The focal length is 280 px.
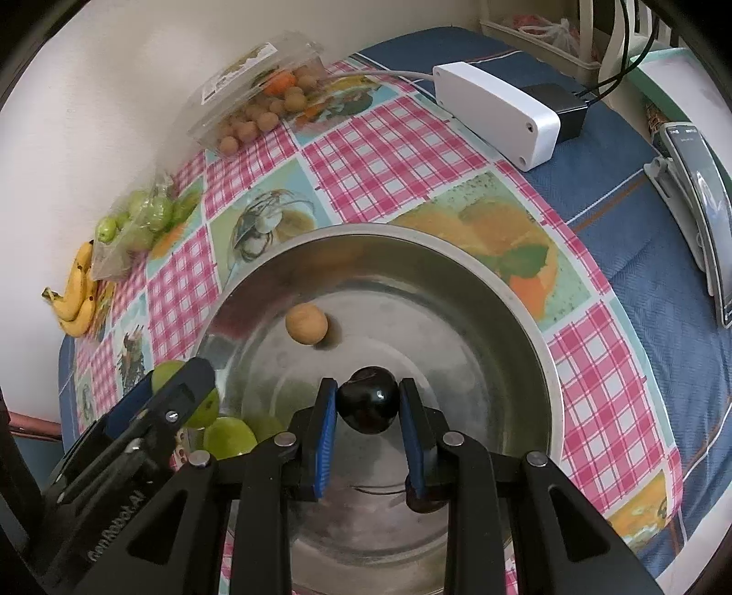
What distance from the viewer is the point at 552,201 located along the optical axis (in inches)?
5.87

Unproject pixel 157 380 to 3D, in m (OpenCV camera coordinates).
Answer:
(-0.112, 0.036, 0.118)

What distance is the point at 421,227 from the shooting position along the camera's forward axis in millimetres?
174

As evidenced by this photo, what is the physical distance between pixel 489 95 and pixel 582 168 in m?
0.09

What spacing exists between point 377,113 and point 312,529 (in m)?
0.34

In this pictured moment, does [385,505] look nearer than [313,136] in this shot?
Yes

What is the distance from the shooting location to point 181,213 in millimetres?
282

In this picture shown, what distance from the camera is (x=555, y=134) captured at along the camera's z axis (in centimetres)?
12.7

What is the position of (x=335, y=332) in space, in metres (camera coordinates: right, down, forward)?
(-0.018, 0.011, 0.175)

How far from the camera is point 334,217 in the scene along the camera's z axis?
0.655ft

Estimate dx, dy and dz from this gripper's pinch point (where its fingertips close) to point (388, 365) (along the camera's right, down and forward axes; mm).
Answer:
(13, -7, 30)

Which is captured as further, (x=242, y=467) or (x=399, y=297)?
(x=399, y=297)

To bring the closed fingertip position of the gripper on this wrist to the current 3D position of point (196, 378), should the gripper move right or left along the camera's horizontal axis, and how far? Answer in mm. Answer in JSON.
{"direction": "left", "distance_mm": 80}

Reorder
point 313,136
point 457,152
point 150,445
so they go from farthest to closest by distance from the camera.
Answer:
1. point 313,136
2. point 457,152
3. point 150,445

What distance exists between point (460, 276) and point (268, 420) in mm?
151

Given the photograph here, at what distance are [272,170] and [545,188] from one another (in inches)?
9.32

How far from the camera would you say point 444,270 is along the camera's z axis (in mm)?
137

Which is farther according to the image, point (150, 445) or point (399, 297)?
point (399, 297)

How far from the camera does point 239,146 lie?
0.27 meters

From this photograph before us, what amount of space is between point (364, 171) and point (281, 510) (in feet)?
0.72

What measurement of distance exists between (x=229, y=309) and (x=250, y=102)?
8.95 inches

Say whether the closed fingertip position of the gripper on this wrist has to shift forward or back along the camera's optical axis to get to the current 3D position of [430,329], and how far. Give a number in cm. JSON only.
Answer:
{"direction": "forward", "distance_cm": 2.4}

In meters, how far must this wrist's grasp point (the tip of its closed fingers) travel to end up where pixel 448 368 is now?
0.05

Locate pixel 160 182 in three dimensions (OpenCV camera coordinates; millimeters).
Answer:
(-259, -167, 258)

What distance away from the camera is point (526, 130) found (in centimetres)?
13.0

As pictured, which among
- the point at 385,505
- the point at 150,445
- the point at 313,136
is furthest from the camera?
the point at 313,136

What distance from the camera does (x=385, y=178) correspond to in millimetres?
194
